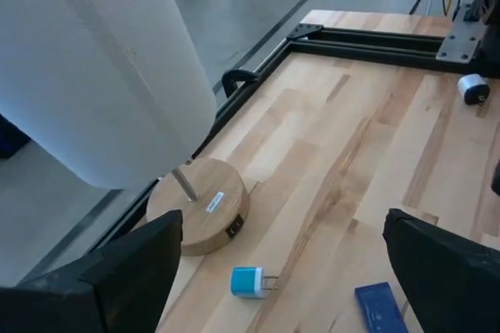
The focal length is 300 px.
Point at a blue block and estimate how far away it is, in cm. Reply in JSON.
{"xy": [381, 315], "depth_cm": 28.8}
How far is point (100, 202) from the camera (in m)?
1.763
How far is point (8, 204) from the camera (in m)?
1.942
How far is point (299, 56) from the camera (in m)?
0.629
